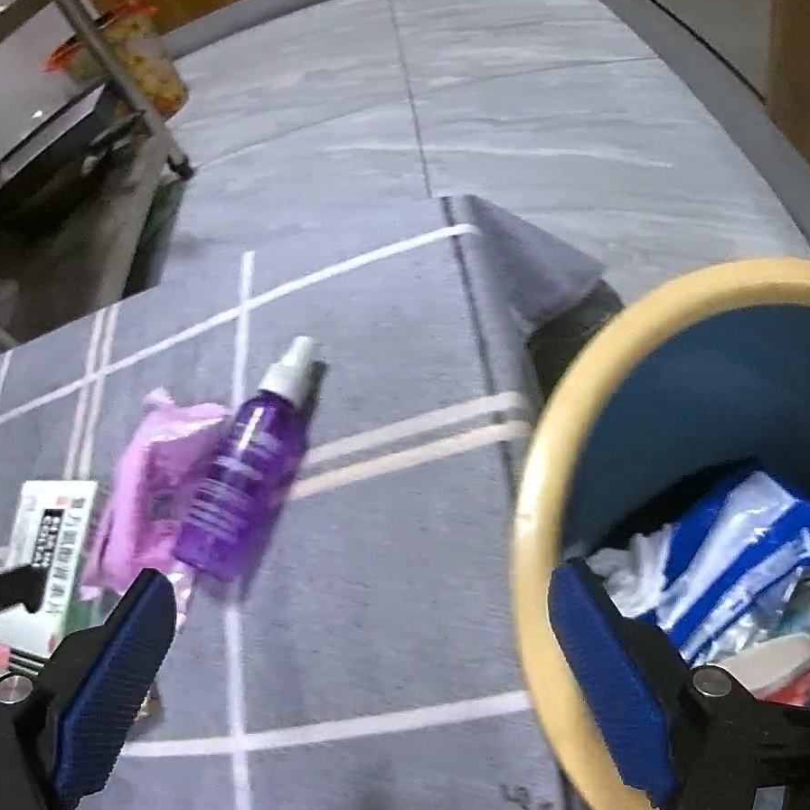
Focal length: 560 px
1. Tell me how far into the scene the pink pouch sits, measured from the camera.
23.9cm
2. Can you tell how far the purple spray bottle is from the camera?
24.2cm
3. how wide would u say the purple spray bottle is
3.7cm
